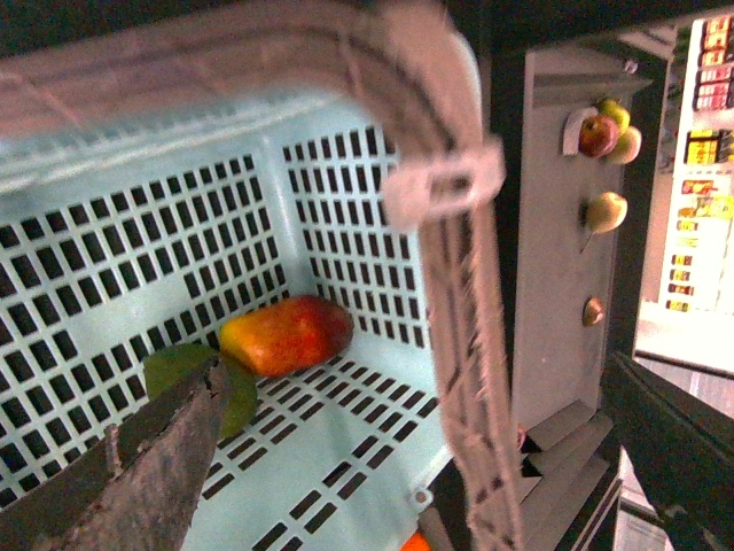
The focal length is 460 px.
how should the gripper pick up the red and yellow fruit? gently, without squeezing hard
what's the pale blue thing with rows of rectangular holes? a plastic basket
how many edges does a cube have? A cube has 12 edges.
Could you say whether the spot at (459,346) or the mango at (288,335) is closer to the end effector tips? the spot at (459,346)
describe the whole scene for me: A pale blue plastic basket with a slotted pattern fills most of the view and holds a red-yellow fruit and a green one. More fruit sits on a grey surface to the right, and shelves with colourful packaged goods are in the background. Dark gripper parts show at the edges of the frame.
